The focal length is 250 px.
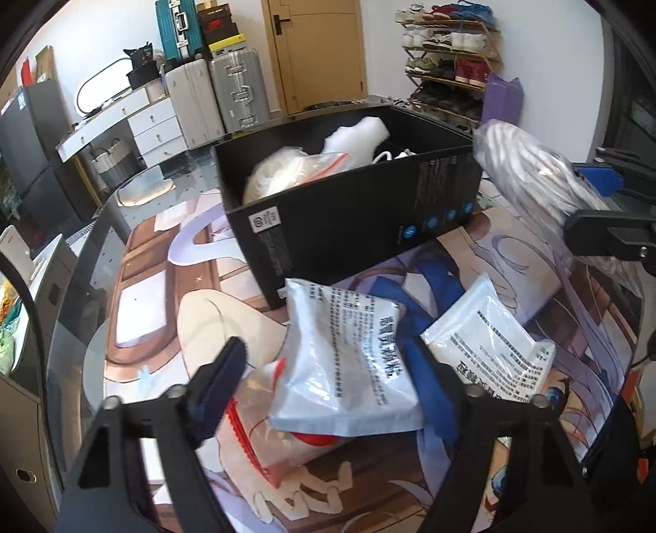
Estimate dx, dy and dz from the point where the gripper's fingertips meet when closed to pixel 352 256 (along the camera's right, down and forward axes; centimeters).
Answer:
(1.6, -4.4, 2.1)

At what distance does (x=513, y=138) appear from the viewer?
6.4 centimetres

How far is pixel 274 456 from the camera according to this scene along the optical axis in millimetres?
79

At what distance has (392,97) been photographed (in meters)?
1.891

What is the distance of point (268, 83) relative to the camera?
5.701 feet

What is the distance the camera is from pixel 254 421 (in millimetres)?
88

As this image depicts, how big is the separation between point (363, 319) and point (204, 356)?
98 millimetres

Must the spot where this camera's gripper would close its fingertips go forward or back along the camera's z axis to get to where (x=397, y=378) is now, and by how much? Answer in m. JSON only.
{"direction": "back", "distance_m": 0.036}

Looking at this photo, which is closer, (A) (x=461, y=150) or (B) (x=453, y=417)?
(B) (x=453, y=417)

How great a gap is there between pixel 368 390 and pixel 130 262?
25.2cm

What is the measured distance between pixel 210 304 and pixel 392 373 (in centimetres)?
12.6

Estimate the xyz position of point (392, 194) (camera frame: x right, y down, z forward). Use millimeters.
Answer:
(36, -43, 131)

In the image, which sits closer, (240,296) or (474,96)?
(240,296)

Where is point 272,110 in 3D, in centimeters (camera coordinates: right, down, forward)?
(-50.8, -150.8, 195.3)

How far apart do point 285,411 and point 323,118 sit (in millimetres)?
219

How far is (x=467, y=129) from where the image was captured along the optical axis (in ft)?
4.080

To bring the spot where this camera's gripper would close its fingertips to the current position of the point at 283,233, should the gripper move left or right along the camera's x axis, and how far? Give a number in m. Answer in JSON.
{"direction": "left", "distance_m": 0.020}

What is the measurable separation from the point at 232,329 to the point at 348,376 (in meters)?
0.084

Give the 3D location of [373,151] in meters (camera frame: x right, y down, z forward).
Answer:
(0.041, -0.108, 0.203)

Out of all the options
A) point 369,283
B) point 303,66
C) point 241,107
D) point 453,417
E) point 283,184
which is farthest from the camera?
point 303,66

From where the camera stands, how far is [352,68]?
1.896 metres

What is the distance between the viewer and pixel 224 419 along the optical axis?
10.8 cm

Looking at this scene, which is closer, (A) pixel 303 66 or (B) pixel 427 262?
(B) pixel 427 262

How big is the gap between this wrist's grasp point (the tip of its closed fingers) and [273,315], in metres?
0.039

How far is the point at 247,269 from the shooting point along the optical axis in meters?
0.178

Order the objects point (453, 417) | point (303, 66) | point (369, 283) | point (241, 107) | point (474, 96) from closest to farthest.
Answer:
point (453, 417)
point (369, 283)
point (474, 96)
point (241, 107)
point (303, 66)

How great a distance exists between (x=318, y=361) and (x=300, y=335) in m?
0.015
